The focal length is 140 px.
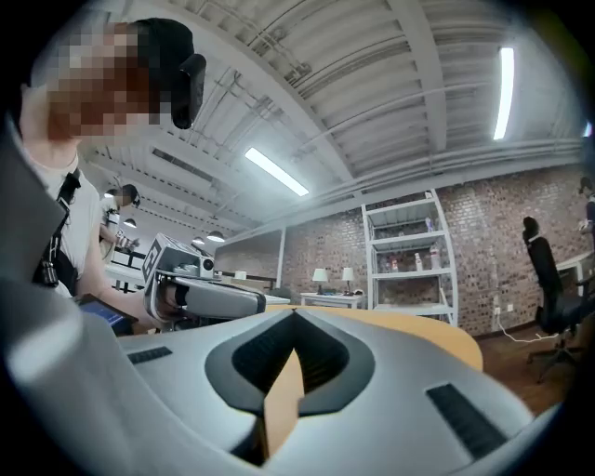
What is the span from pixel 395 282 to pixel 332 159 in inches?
78.95

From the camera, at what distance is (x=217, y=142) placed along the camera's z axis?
1.635 m

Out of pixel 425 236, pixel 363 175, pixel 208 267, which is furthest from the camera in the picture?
pixel 363 175

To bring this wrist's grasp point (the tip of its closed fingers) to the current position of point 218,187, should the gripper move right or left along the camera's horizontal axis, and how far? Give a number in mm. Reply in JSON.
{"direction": "left", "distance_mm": 1556}

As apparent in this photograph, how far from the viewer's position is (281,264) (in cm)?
314.2

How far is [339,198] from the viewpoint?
263.2cm

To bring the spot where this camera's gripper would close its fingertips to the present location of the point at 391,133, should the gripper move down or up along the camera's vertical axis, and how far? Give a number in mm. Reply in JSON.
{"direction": "up", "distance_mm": 1543}

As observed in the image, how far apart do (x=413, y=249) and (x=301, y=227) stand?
7.130 ft

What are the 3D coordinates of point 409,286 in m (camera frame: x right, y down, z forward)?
(1.688, 0.728, 1.654)

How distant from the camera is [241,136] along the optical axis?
62.23 inches

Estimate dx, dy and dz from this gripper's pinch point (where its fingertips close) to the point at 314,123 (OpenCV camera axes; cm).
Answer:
(23.4, -129.9, 117.8)

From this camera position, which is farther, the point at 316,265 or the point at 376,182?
the point at 316,265

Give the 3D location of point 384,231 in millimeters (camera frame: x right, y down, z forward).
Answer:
(1284, -72, 1798)

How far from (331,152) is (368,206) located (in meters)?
1.289

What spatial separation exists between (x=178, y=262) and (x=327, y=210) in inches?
110.48

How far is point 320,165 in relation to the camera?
209.4 cm

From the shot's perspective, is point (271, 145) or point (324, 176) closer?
point (271, 145)

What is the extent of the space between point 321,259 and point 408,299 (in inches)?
64.21

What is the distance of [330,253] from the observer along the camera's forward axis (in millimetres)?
2612

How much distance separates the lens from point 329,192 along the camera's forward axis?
238.7cm

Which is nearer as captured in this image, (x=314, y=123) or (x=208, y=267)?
(x=208, y=267)

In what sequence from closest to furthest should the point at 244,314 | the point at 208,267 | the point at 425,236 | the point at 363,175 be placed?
the point at 244,314
the point at 208,267
the point at 425,236
the point at 363,175

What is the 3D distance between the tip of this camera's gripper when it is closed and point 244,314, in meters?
0.052

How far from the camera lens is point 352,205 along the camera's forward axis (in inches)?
97.65

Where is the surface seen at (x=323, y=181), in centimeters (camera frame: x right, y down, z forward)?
(54.1, -99.7, 241.0)

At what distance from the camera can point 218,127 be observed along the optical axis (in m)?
1.436

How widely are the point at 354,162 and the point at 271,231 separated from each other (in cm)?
249.9
